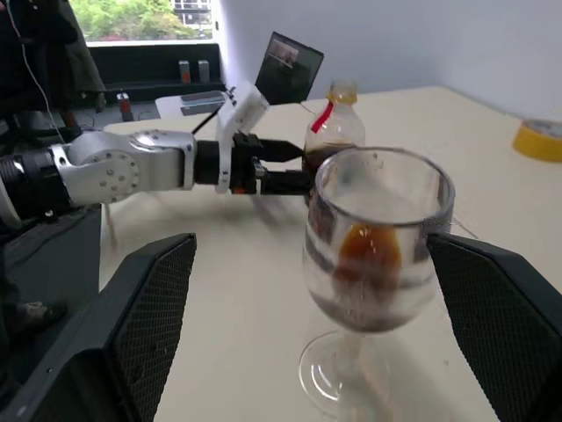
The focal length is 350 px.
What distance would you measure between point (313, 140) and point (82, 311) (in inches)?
14.04

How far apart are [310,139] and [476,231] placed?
228 millimetres

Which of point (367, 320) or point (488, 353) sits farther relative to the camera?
point (367, 320)

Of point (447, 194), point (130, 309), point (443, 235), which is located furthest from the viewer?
point (447, 194)

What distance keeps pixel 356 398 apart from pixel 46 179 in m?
0.322

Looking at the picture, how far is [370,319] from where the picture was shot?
17.4 centimetres

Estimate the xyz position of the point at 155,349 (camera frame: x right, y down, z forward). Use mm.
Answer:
(-25, 29, 72)

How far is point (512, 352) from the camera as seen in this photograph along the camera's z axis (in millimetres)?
68

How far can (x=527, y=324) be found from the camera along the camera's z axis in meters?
0.064

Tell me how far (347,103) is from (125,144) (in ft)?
0.768

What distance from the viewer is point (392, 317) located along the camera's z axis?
171 millimetres

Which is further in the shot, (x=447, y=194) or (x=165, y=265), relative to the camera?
(x=447, y=194)

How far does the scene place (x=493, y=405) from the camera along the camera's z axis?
0.075m

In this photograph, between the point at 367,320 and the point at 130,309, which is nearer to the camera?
the point at 130,309

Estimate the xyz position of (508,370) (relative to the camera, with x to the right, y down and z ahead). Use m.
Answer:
(0.047, 0.032, 0.070)

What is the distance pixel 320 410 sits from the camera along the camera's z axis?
24.8 cm

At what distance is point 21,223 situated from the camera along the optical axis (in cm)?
32.2

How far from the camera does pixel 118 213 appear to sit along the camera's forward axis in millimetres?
423

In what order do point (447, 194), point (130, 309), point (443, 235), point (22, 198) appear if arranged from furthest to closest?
point (22, 198)
point (447, 194)
point (443, 235)
point (130, 309)

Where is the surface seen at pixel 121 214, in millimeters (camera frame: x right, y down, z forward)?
(-190, 3, 421)

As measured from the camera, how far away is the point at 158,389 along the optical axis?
0.075 metres

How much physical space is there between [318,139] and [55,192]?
0.271 meters

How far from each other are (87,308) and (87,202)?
31.5cm
